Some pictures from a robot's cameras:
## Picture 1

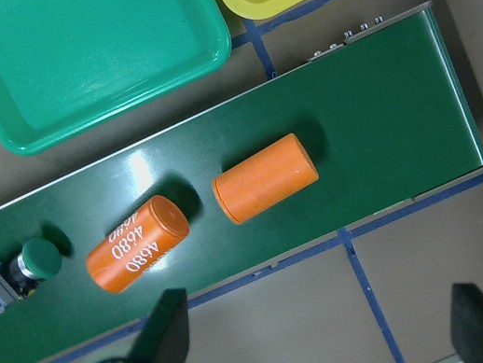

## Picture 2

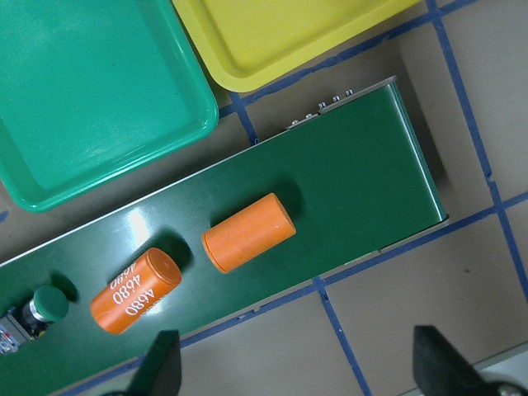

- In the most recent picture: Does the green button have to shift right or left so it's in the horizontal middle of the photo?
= right
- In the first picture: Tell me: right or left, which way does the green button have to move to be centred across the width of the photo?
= right
